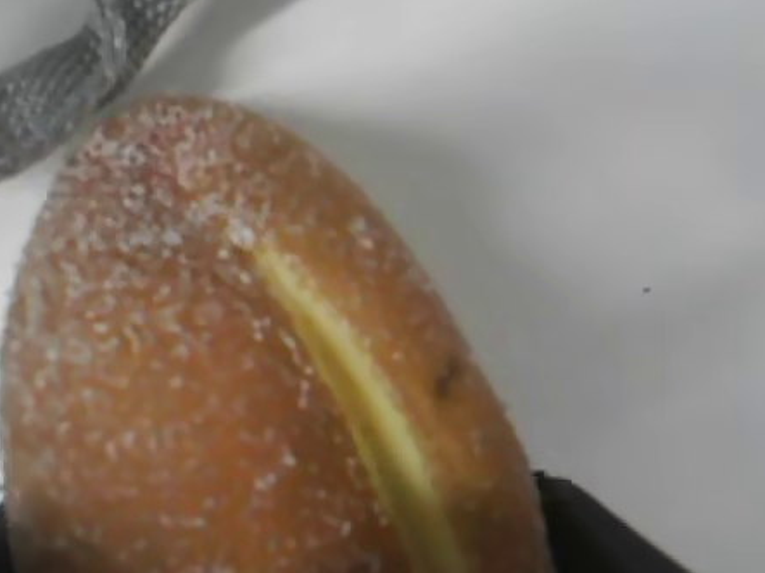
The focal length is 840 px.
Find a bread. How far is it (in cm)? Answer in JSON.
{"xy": [261, 463], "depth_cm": 8.5}
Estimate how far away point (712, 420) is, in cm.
15.4
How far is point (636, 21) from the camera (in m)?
0.151
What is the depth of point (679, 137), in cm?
15.2
